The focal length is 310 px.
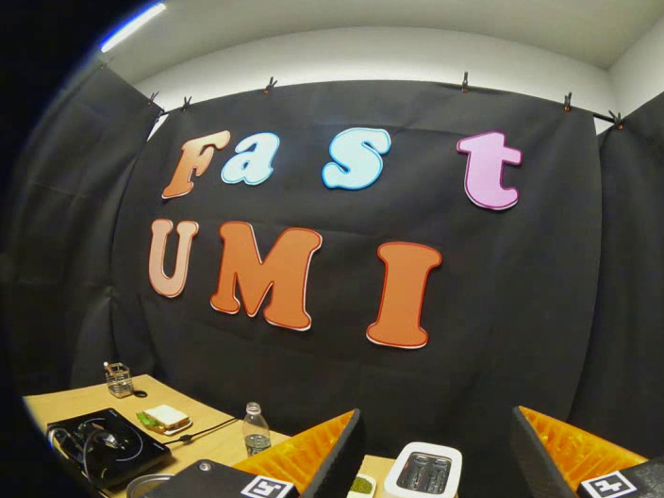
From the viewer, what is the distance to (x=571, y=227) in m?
0.614

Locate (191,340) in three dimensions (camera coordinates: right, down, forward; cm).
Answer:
(-48.8, 30.2, 92.2)

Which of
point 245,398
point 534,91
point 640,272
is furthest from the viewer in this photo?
point 534,91

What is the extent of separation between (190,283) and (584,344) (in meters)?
1.153

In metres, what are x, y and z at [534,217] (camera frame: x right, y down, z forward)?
(0.487, -0.110, 0.651)

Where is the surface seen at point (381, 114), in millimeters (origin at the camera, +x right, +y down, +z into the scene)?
(109, -440, 814)

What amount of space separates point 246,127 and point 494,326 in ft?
3.371

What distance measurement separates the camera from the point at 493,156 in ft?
2.302

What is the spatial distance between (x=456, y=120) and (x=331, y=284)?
603 mm

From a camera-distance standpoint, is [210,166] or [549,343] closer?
[549,343]

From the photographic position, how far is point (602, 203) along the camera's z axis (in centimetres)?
63.0

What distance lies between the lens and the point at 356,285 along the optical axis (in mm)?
757

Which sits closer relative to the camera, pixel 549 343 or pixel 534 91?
pixel 549 343

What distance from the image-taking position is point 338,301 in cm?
76.6

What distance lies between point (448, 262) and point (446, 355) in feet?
0.834

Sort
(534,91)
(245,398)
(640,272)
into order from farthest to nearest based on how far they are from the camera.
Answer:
(534,91) → (245,398) → (640,272)

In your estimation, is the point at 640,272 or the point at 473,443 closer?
the point at 640,272

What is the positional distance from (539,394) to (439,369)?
26.8 cm

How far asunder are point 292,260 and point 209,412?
2.089 feet

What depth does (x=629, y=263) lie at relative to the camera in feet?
1.621

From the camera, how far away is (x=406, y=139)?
779 millimetres

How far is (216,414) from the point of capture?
84.0 cm

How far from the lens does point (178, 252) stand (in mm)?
971
